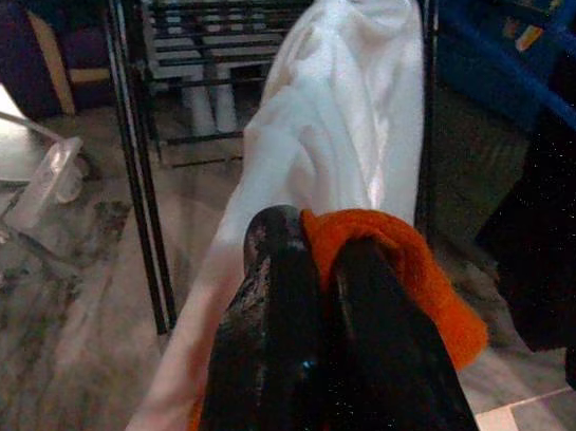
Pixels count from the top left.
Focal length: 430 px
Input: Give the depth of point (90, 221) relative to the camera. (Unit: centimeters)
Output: 108
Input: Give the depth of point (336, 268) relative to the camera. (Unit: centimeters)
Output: 7
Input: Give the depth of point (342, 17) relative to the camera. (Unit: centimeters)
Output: 20
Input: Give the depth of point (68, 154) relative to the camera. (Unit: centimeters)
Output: 99
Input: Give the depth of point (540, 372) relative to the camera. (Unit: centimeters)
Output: 85
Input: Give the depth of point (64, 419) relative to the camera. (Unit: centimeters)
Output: 73
